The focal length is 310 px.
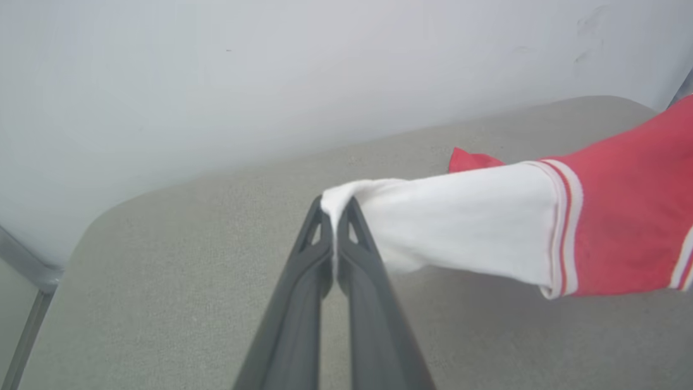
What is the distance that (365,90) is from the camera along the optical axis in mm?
666

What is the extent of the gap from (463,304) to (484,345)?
0.043 m

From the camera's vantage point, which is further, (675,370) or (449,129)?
(449,129)

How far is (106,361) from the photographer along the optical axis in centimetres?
32.8

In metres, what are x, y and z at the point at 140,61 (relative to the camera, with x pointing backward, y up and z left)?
(-0.521, 0.232, 0.358)

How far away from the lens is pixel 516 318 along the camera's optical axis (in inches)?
12.88

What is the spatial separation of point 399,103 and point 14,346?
1.006 m

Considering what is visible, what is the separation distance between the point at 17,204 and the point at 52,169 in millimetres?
135

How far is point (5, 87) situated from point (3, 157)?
154 mm

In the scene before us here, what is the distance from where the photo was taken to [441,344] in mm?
315

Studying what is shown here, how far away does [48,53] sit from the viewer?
0.476m

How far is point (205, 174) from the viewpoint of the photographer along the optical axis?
2.301ft

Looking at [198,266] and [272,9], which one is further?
[272,9]

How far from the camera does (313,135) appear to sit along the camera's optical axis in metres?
0.706

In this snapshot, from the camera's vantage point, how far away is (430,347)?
0.313 metres

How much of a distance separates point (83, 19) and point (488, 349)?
0.716 m

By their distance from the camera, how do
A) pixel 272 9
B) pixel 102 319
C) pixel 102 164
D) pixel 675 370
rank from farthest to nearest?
1. pixel 102 164
2. pixel 272 9
3. pixel 102 319
4. pixel 675 370

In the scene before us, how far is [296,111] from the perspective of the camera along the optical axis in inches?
25.88

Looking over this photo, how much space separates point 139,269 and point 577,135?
0.719 m

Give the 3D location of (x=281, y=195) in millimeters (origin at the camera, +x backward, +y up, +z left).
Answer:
(-481, -1, 99)

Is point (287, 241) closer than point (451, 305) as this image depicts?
No

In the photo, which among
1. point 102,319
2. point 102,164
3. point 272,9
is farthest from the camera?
point 102,164

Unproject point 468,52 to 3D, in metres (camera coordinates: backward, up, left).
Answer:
(-0.668, 0.314, -0.268)
